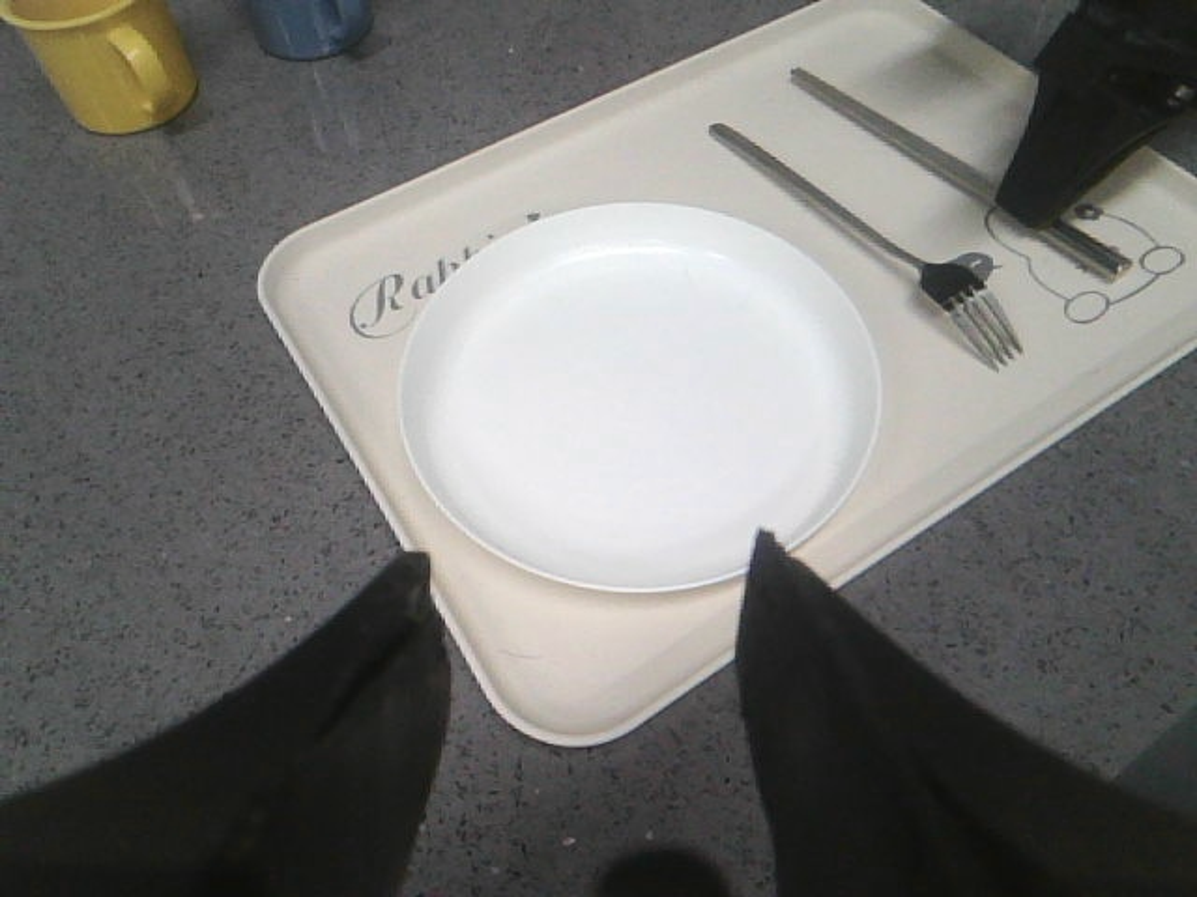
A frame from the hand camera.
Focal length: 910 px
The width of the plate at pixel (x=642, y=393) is 0.18 metres.
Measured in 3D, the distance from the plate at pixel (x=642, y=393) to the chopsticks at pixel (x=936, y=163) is 0.19 metres.
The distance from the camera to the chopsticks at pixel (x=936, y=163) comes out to 0.44 metres.
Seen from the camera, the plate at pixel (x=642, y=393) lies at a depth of 0.37 metres.
